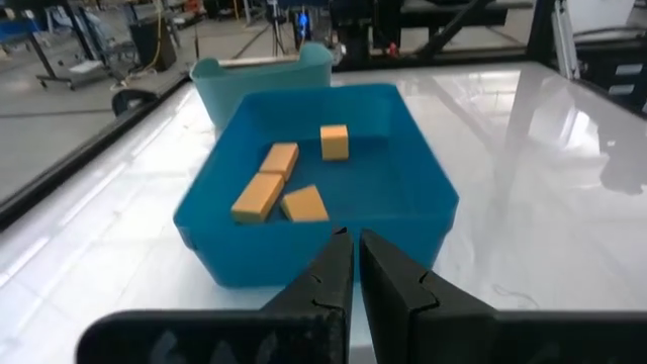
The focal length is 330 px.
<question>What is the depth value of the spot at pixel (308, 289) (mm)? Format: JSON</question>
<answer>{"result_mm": 66}</answer>
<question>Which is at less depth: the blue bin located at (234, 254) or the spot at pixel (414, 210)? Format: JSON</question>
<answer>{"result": "blue bin located at (234, 254)"}</answer>
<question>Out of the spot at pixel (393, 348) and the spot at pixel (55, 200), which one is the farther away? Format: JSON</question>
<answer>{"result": "spot at pixel (55, 200)"}</answer>
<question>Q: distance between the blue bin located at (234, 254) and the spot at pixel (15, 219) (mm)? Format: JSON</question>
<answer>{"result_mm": 305}</answer>
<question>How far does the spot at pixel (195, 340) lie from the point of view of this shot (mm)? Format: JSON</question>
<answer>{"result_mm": 36}</answer>
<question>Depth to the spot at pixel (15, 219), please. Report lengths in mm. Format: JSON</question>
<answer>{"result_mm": 359}</answer>
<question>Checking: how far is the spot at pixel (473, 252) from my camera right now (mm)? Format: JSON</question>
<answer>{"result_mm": 274}</answer>
